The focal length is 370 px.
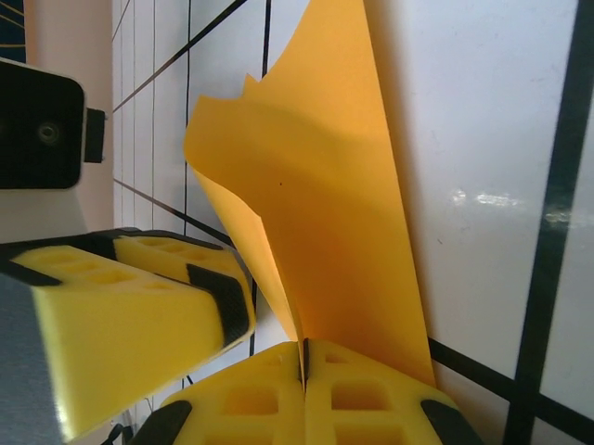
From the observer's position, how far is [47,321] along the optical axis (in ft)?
0.25

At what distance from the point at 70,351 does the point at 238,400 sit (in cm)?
3.8

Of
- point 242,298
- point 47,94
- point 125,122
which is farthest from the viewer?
point 125,122

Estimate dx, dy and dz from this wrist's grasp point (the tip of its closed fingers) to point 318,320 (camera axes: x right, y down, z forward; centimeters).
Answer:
(0.4, -0.9, 0.7)

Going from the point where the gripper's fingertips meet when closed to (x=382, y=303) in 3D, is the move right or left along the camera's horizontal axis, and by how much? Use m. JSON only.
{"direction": "right", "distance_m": 0.017}

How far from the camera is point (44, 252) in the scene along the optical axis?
11.1 centimetres

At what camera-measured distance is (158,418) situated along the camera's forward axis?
0.06 m

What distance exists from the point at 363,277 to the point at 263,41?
96 millimetres

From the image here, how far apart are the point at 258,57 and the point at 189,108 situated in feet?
0.30

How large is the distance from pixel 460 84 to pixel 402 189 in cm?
2.3

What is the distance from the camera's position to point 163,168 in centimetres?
27.2

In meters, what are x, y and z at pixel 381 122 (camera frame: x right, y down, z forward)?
(0.018, -0.022, 0.078)

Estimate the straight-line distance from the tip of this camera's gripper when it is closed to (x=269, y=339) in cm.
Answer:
4.5

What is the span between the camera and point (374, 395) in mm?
71

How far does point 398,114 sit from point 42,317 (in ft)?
0.29

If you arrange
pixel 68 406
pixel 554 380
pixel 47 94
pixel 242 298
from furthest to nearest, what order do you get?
pixel 47 94 > pixel 242 298 > pixel 68 406 > pixel 554 380

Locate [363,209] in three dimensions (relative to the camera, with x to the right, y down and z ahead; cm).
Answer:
(1.5, -0.4, 8.3)

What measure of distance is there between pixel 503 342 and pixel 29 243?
0.14m

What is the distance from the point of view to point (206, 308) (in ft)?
0.29

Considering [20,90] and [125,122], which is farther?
[125,122]

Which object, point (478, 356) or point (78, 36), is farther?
point (78, 36)

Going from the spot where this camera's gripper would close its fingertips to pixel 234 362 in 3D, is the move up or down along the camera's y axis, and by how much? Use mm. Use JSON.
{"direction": "down", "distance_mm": 27}

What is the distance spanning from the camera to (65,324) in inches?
3.05

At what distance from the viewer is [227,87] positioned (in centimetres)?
16.1

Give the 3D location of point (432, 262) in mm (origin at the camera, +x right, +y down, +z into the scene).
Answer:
(27, 7, 74)

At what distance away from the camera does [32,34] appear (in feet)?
1.70

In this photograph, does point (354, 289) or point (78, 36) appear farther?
point (78, 36)
